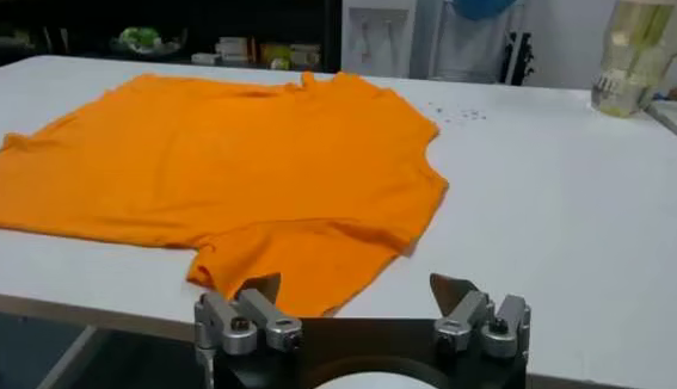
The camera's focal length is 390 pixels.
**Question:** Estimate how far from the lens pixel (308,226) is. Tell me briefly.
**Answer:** Maybe 36.9cm.

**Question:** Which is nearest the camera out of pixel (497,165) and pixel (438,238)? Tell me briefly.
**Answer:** Pixel (438,238), it seems.

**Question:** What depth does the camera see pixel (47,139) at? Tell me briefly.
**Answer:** Roughly 49.9cm.

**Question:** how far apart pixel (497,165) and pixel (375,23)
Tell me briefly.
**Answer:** 130.4cm or so.

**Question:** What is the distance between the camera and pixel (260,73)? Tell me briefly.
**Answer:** Pixel (260,73) sits about 77.1cm away.

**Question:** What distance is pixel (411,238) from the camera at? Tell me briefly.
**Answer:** It's roughly 35.2cm from the lens.

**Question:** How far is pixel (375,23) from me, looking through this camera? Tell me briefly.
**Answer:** It's 159.9cm away.

